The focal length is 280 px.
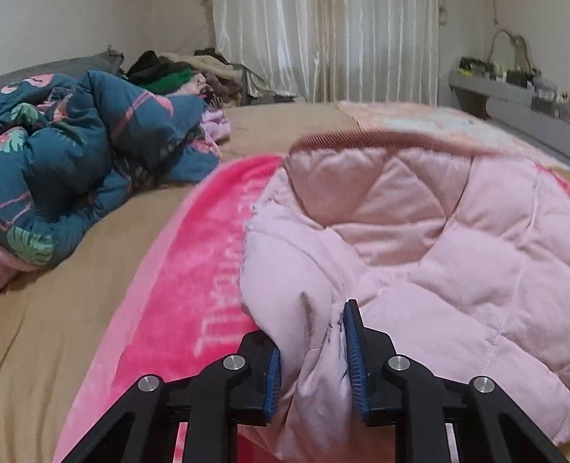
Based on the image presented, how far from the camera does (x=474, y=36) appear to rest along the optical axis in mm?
1891

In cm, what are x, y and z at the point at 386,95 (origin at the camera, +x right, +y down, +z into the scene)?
(94.8, -133.3, 239.4)

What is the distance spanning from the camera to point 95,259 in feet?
1.365

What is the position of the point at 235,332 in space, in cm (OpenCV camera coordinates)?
(-5.0, 9.9, 26.4)

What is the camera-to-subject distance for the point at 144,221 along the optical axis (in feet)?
1.649

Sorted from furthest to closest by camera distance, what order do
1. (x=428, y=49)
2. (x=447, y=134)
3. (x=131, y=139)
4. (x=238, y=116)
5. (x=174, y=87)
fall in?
1. (x=428, y=49)
2. (x=174, y=87)
3. (x=238, y=116)
4. (x=447, y=134)
5. (x=131, y=139)

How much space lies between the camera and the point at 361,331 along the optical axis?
0.300 ft

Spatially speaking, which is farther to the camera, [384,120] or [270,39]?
[270,39]

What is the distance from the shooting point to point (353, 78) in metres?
2.294

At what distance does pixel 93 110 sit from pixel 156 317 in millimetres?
494

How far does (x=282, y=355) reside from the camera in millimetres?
86

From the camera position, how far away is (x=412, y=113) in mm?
1161

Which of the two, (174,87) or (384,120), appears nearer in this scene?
(384,120)

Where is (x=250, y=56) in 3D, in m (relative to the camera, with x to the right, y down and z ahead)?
(-0.355, -1.604, 2.221)

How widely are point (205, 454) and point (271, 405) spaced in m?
0.024

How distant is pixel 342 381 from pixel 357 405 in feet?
0.057

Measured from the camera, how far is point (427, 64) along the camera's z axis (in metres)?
2.128

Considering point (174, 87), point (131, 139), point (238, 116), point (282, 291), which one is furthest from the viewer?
point (174, 87)

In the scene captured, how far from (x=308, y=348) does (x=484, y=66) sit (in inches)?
124.42

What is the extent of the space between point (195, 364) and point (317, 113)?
1.187 m

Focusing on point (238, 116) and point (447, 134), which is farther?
point (238, 116)

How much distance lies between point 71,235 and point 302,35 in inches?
96.20

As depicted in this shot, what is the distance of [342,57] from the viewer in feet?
7.159
